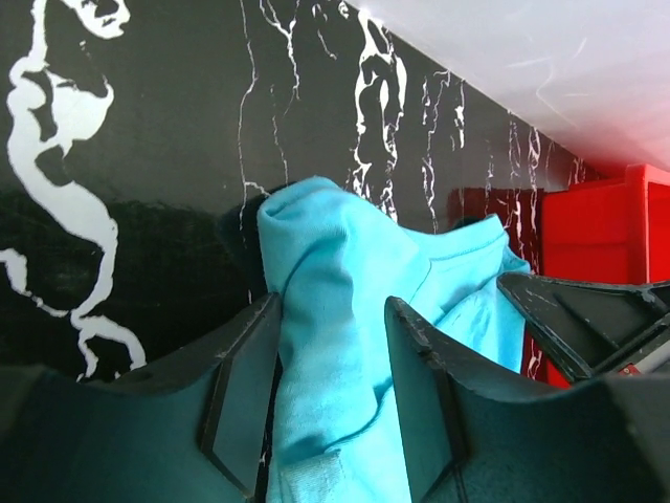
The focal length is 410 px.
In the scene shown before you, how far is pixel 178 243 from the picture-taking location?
128 mm

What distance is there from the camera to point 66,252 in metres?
0.107

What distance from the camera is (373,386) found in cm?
17.5

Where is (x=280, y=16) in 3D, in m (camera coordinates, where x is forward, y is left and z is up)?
(0.158, 0.022, 0.093)

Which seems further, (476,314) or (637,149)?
(637,149)

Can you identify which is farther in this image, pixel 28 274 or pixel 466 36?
pixel 466 36

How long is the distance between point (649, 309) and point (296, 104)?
235 mm

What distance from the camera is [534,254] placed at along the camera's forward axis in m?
0.349

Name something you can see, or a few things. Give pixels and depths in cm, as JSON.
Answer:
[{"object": "cyan shirt", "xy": [335, 241], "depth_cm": 15.0}]

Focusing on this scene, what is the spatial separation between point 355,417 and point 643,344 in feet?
0.601

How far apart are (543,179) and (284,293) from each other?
1.024 ft

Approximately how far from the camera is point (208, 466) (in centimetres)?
7.3

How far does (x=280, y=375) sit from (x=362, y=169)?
99 mm

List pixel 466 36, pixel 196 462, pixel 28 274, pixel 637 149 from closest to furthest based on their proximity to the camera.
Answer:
pixel 196 462 → pixel 28 274 → pixel 466 36 → pixel 637 149

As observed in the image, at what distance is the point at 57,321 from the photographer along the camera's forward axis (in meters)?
0.105

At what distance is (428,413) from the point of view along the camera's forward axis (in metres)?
0.087

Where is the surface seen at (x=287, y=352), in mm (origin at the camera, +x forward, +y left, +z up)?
(150, 18, -36)

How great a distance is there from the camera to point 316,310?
15.0 centimetres
